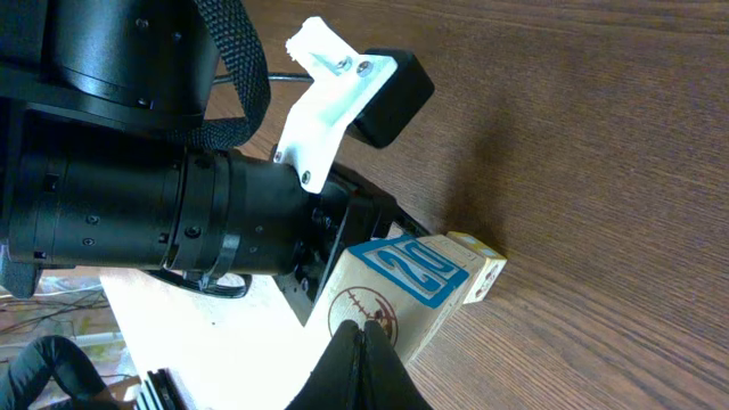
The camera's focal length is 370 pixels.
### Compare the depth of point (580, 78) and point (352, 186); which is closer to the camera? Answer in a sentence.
It looks like point (352, 186) is nearer.

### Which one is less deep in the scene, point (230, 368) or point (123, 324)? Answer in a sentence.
Point (230, 368) is closer.

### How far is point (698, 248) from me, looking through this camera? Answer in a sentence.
It's roughly 16.7 cm from the lens.

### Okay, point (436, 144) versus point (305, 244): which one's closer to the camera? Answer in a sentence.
Point (305, 244) is closer.

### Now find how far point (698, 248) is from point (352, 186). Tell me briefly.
Estimated: 16.0 cm.

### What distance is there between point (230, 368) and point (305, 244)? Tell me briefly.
Best guess: 27.9 cm.

